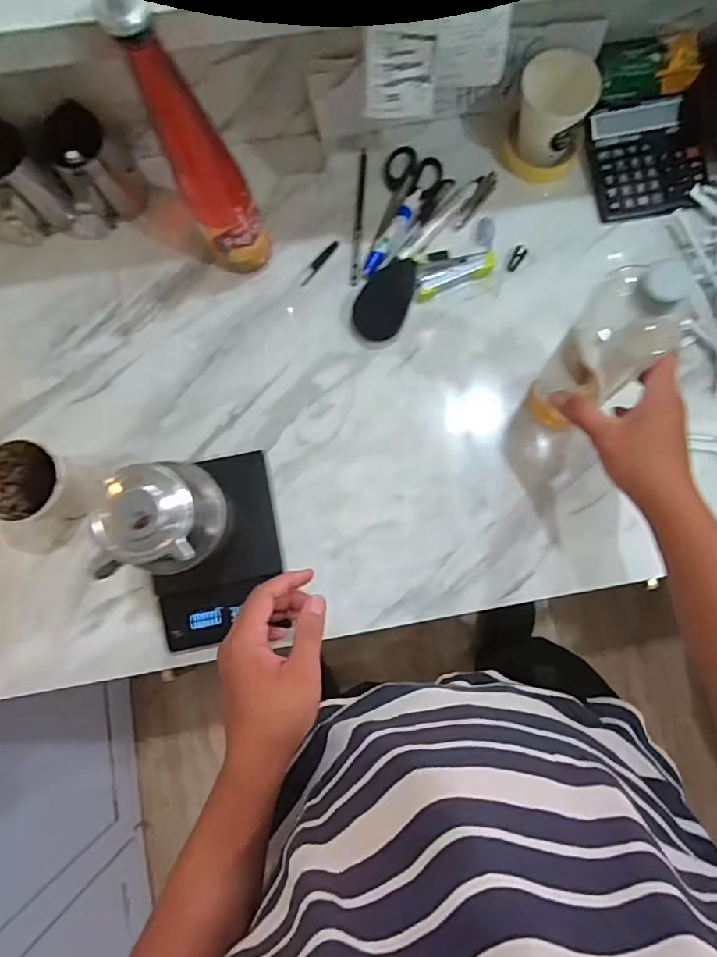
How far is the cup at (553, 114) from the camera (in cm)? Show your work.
Opposite edges: (556, 48), (556, 164)
Actual size across the view ≈ 12.7 cm
Size in the image = 164 − 48 = 116 px
Focal length ≈ 570 px
Distance from the camera = focal length × actual size ÷ size in the image = 570 × 12.7 ÷ 116 = 62.4 cm
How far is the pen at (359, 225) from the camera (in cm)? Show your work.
Opposite edges: (363, 148), (354, 285)
Actual size across the view ≈ 15.5 cm
Size in the image = √((363 − 354)² + (285 − 148)²) = 137 px
Distance from the camera = focal length × actual size ÷ size in the image = 570 × 15.5 ÷ 137 = 64.5 cm
